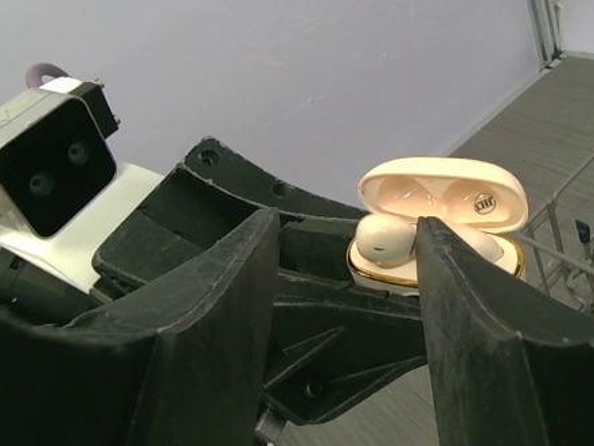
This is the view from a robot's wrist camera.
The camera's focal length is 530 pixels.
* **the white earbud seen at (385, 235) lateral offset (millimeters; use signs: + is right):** 12
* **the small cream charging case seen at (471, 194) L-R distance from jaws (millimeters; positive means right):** 36
